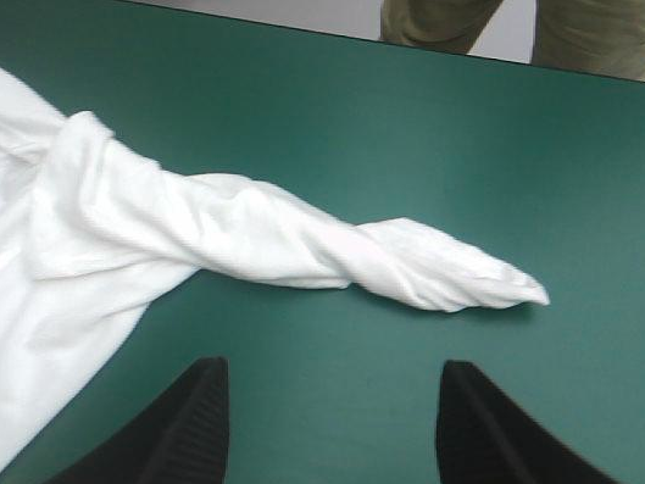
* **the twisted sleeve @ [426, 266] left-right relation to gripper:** right
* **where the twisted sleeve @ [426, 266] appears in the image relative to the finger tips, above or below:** above
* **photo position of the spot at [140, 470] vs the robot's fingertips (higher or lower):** lower
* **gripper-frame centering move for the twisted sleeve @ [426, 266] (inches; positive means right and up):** [2.7, -3.7]
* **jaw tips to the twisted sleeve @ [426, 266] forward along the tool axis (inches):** 11.4
